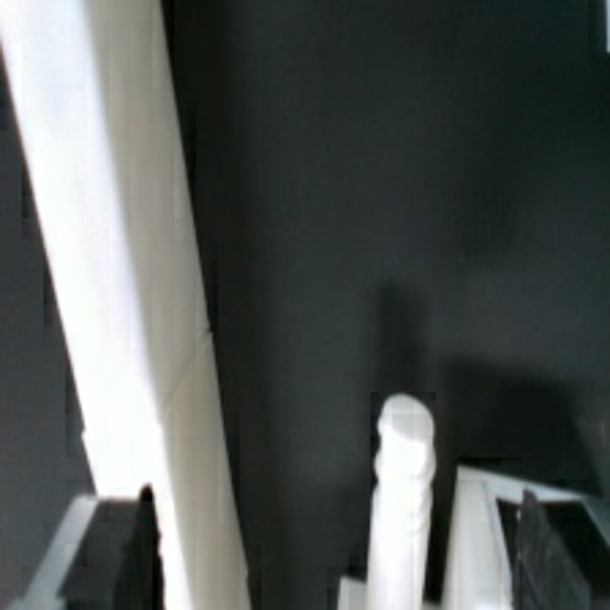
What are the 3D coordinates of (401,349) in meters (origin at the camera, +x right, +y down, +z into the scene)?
(0.026, 0.008, 0.120)

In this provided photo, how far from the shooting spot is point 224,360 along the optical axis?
5.15 inches

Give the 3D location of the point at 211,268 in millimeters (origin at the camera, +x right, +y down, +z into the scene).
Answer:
(-29, -5, 125)

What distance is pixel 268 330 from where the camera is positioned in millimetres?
126

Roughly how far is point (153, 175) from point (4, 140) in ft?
0.193

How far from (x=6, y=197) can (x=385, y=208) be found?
0.114 m

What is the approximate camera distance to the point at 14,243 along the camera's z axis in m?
0.135

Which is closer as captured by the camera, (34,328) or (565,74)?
(565,74)

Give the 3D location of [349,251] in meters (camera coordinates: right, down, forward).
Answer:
(0.011, -0.007, 0.116)

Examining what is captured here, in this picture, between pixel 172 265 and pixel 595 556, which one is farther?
pixel 172 265

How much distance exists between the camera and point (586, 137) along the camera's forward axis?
10.0 cm

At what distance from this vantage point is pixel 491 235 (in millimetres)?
109

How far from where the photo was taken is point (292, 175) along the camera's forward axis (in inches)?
4.52

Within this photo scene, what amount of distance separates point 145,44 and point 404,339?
0.079 meters

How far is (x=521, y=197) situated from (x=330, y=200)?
0.154ft

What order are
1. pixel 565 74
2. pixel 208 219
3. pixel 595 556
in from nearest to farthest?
pixel 595 556, pixel 565 74, pixel 208 219

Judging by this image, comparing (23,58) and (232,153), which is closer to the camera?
(23,58)

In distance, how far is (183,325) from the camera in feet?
0.377

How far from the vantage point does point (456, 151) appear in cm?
10.6

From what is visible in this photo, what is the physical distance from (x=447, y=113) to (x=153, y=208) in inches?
2.84

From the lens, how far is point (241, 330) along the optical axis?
0.419ft

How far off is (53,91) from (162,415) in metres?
0.046

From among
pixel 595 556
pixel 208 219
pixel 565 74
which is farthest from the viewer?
pixel 208 219
